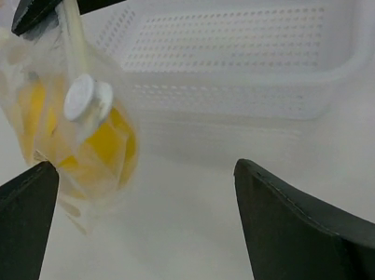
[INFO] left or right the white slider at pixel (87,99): Left
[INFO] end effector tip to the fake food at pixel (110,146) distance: 3 cm
